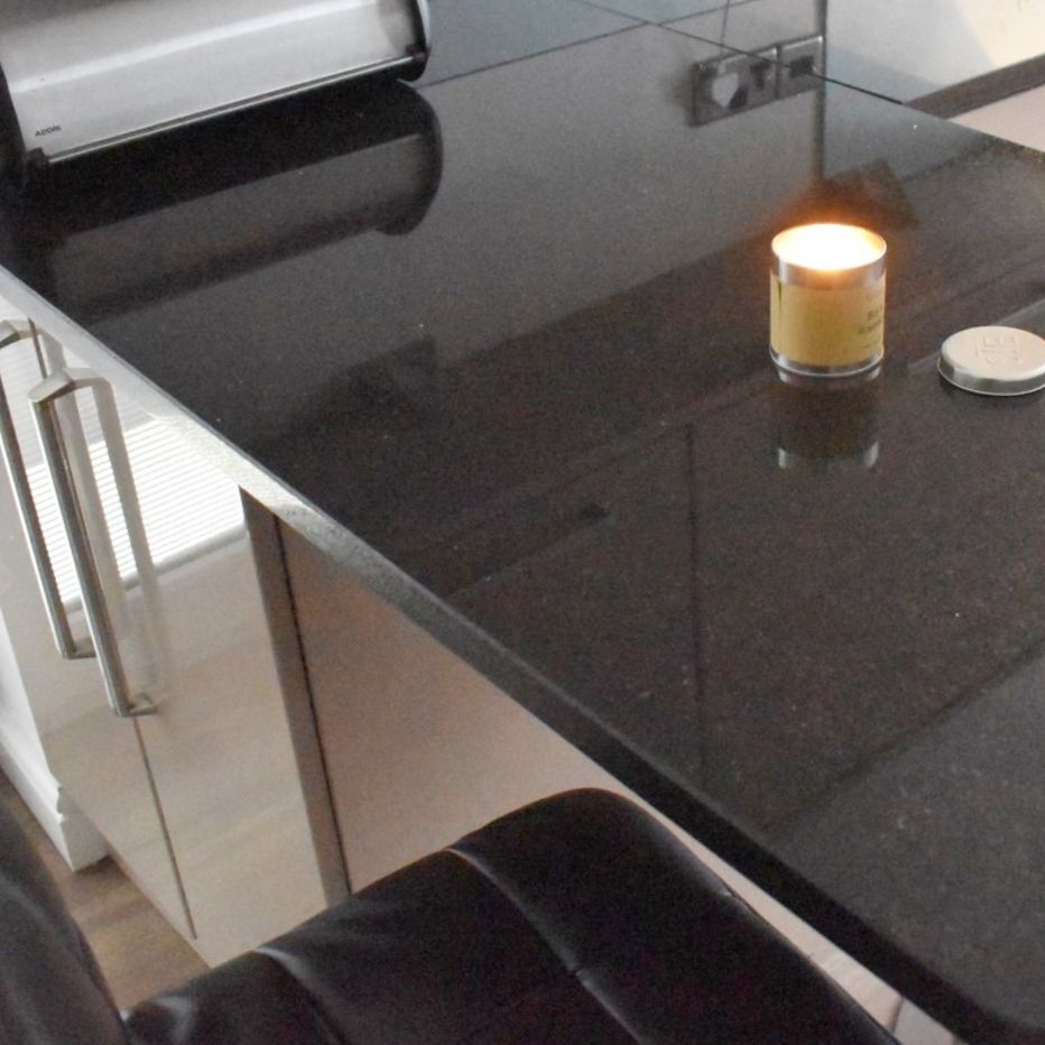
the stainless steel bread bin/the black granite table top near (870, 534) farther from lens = stainless steel bread bin
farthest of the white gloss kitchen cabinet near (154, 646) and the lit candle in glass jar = white gloss kitchen cabinet
